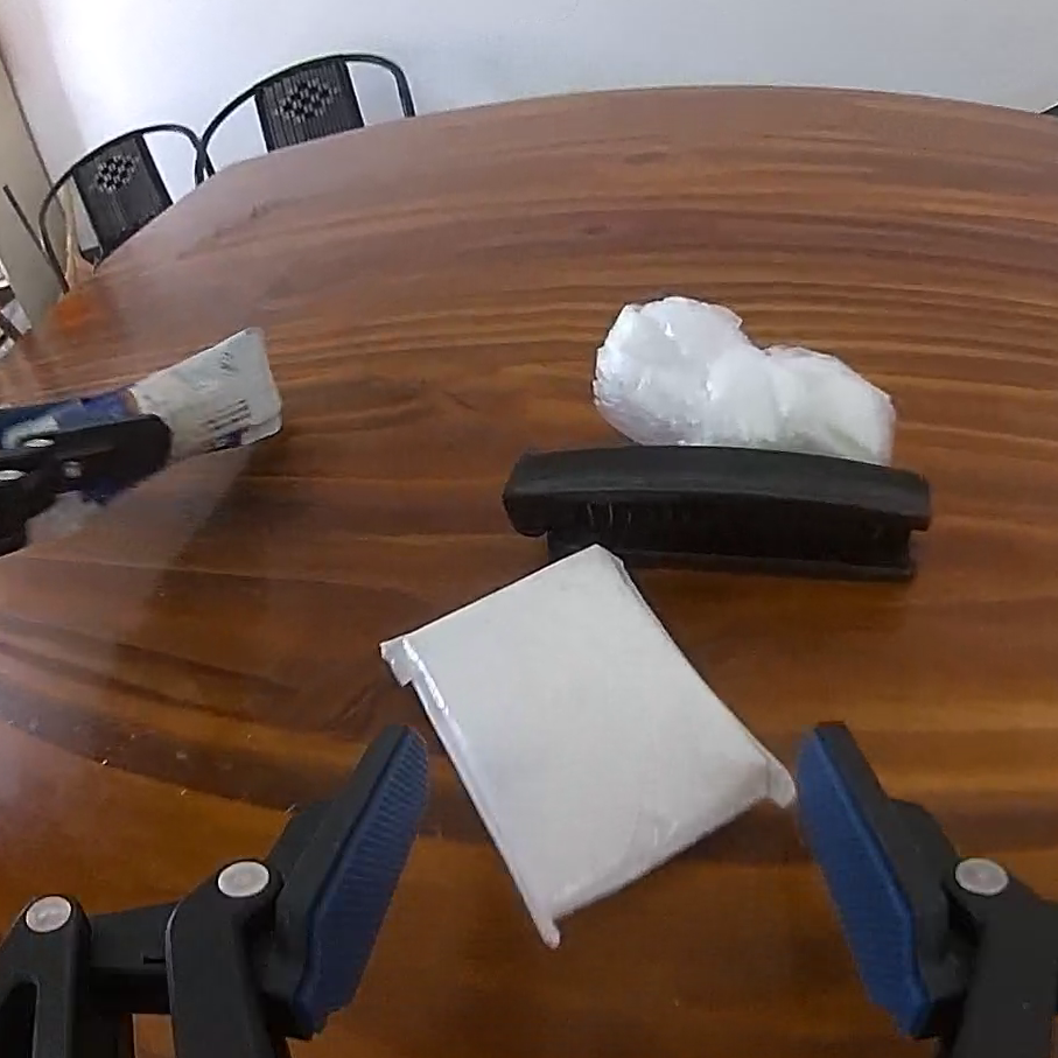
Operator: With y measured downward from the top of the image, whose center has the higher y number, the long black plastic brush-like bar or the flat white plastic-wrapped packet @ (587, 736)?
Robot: The flat white plastic-wrapped packet
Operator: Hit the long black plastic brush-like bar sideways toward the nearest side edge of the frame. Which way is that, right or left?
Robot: Right
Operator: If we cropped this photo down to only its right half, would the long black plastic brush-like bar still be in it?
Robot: Yes
